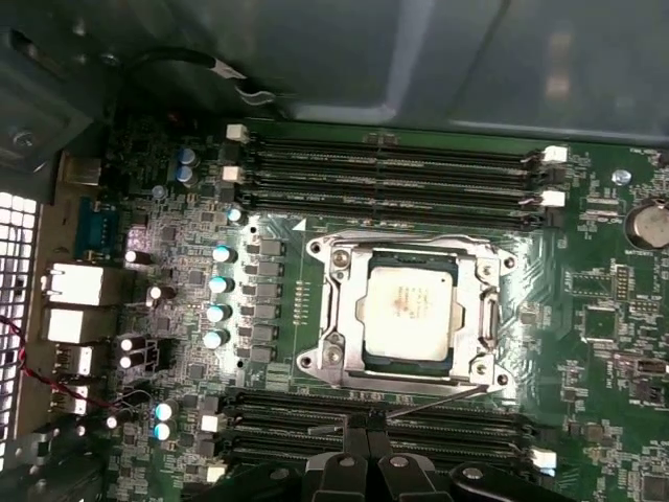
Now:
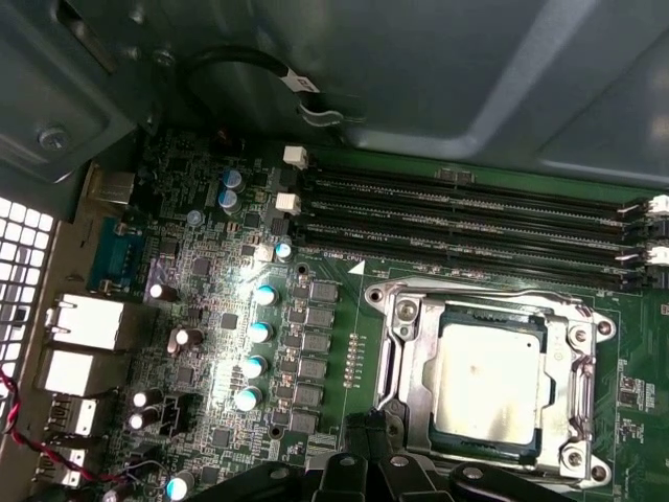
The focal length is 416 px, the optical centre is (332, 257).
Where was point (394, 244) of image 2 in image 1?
[330, 202]
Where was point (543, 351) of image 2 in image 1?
[455, 285]
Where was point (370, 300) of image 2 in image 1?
[311, 252]
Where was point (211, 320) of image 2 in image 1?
[181, 278]
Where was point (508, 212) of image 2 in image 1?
[426, 169]
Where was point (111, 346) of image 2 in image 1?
[96, 303]
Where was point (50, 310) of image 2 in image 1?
[44, 277]
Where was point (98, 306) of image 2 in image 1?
[82, 272]
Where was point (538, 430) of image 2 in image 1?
[451, 349]
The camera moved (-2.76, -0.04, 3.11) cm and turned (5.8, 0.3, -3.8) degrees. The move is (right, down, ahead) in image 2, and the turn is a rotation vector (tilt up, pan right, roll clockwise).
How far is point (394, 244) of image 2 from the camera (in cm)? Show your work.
Match in image 1: (330, 202)
Lens distortion: small
Corrected for the turn = (330, 202) rotated by (-5.8, -0.3, 3.8) degrees = (330, 244)
Parallax in x = 330 - 394 = -64 px
Pixels from centre = 330 - 332 = -2 px
Depth = (focal length × move right - pixels from centre × move ahead) / parallax = (416 × (-2.76) - (-2) × 3.11) / (-64) = (-1148.16 - (-6.22)) / (-64) = -1141.94 / (-64) = 17.8 cm
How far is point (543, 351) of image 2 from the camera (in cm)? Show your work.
Match in image 1: (455, 285)
Lens distortion: small
Corrected for the turn = (455, 285) rotated by (-5.8, -0.3, 3.8) degrees = (451, 336)
Parallax in x = 451 - 543 = -92 px
Pixels from centre = 451 - 332 = 119 px
Depth = (focal length × move right - pixels from centre × move ahead) / parallax = (416 × (-2.76) - 119 × 3.11) / (-92) = (-1148.16 - 370.09) / (-92) = -1518.25 / (-92) = 16.5 cm
